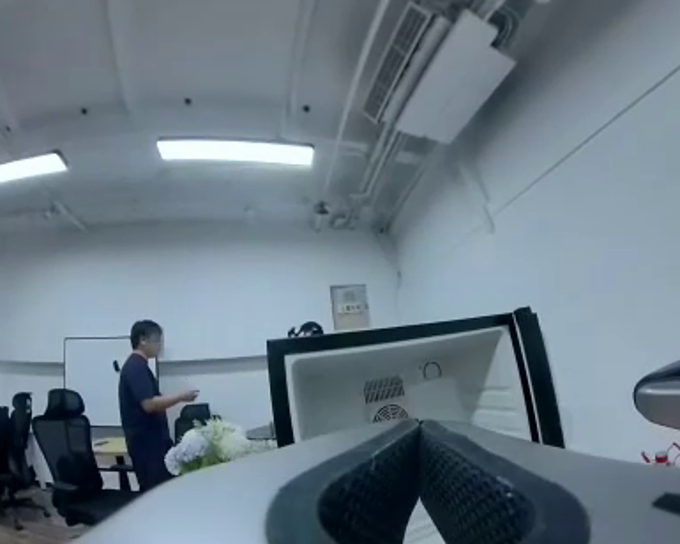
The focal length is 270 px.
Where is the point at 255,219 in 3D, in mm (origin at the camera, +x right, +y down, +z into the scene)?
(-1031, -625, 3296)

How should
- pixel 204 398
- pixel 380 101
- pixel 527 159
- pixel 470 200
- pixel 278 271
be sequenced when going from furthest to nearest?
pixel 278 271
pixel 204 398
pixel 470 200
pixel 380 101
pixel 527 159

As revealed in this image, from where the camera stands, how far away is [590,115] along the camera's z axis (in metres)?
0.997

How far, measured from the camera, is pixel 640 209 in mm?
770

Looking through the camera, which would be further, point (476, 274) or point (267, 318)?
point (267, 318)

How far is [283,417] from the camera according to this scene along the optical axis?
0.318 metres

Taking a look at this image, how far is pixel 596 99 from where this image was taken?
945 millimetres

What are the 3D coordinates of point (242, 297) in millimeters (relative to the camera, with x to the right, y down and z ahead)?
(-1099, 277, 3066)

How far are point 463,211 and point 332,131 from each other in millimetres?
1497

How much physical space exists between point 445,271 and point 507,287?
31.22 inches

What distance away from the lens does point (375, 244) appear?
3.640 metres

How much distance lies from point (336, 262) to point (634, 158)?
10.130ft

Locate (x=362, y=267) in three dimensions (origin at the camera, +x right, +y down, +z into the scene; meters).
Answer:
(0.292, -0.059, 3.488)

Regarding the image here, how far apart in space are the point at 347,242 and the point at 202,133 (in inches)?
81.13

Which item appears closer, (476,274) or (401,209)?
(476,274)

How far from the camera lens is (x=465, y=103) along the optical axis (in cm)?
165.7

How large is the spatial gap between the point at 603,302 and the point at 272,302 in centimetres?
303.6

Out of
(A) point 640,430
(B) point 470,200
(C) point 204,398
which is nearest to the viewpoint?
(A) point 640,430

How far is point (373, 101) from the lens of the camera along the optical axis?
1.811 metres

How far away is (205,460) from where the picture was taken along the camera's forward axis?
0.488 meters

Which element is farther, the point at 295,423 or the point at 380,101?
the point at 380,101

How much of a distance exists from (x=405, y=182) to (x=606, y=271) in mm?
2457

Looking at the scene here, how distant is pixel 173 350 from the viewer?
107.59 inches
